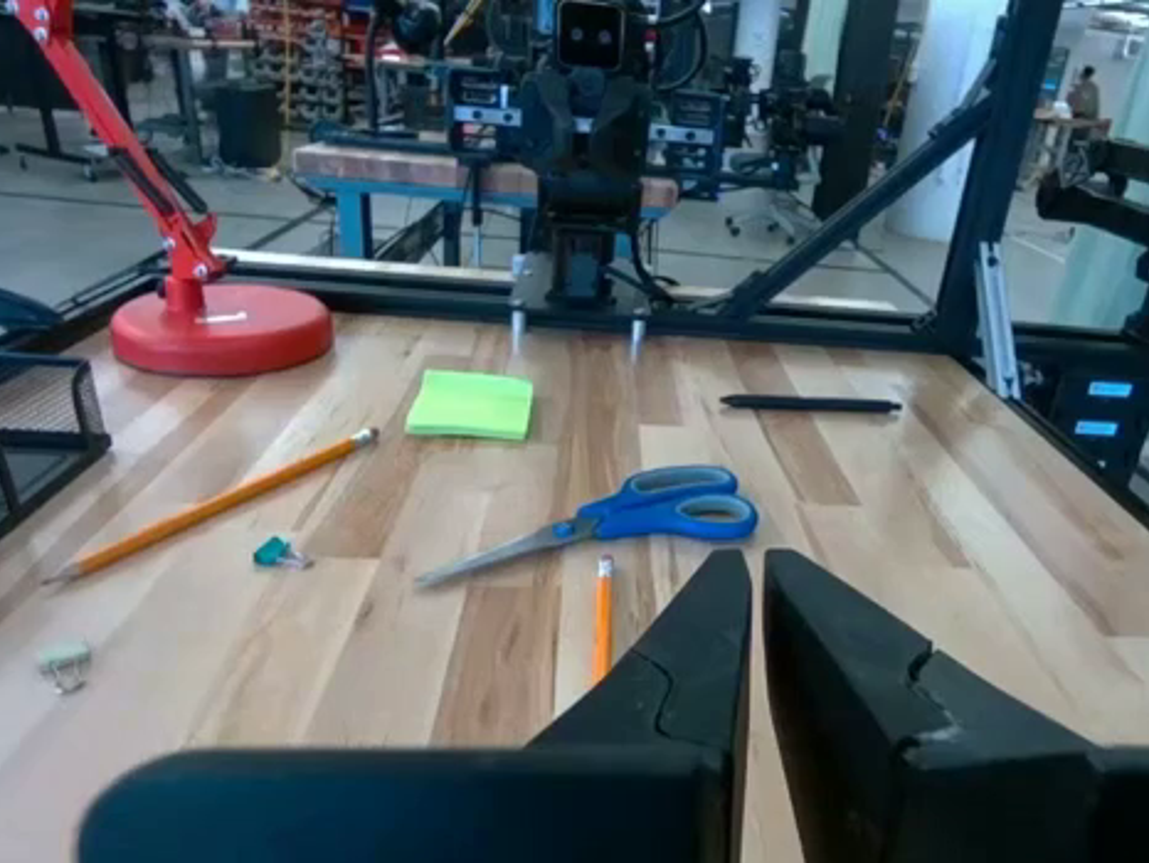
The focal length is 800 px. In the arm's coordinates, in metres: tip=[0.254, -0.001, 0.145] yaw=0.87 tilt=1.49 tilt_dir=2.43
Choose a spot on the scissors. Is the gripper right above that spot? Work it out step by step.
Scissors: pixel (676, 501)
Spot straight below the gripper: below the picture
Gap right in the picture: about -0.005 m
Gap up in the picture: about 0.306 m
Picture right, in the arm's axes = (cos(yaw), sin(yaw)) = (cos(0.87), sin(0.87)) = (0.645, 0.764)
Picture up, in the arm's axes = (-sin(yaw), cos(yaw)) = (-0.764, 0.645)
Move = gap right * picture right + gap up * picture up = -0.005 * (0.645, 0.764) + 0.306 * (-0.764, 0.645) = (-0.237, 0.194) m
New position = tip + move = (0.254, -0.001) + (-0.237, 0.194) = (0.017, 0.193) m
Length of the move = sqrt((-0.237)^2 + 0.194^2) = 0.306 m
Lined up (within 0.02 m)? 0.306 >= 0.02, so no
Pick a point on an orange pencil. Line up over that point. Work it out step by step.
Orange pencil: pixel (277, 479)
Spot straight below the gripper: below the picture
Gap right in the picture: about -0.224 m
Gap up in the picture: about 0.296 m
Picture right, in the arm's axes = (cos(yaw), sin(yaw)) = (cos(0.87), sin(0.87)) = (0.645, 0.764)
Picture up, in the arm's axes = (-sin(yaw), cos(yaw)) = (-0.764, 0.645)
Move = gap right * picture right + gap up * picture up = -0.224 * (0.645, 0.764) + 0.296 * (-0.764, 0.645) = (-0.371, 0.020) m
New position = tip + move = (0.254, -0.001) + (-0.371, 0.020) = (-0.117, 0.019) m
Length of the move = sqrt((-0.371)^2 + 0.020^2) = 0.372 m
Already lined up (within 0.02 m)? 0.372 >= 0.02, so no
